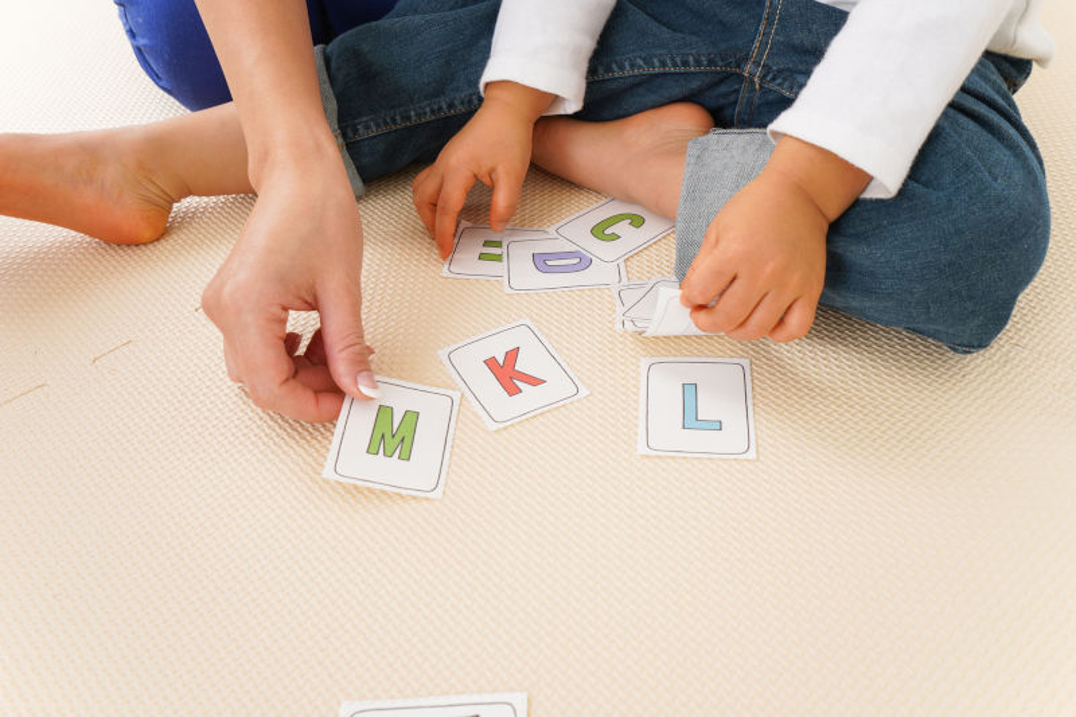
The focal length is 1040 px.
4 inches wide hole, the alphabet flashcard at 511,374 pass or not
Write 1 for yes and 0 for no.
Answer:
1
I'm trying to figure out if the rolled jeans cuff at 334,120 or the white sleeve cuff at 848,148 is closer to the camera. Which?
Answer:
the white sleeve cuff
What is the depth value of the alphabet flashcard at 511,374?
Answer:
0.603 metres
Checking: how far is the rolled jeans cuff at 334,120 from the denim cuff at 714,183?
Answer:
0.248 metres
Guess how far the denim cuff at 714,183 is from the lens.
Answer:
0.618 metres
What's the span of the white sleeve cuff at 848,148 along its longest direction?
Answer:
0.073 metres
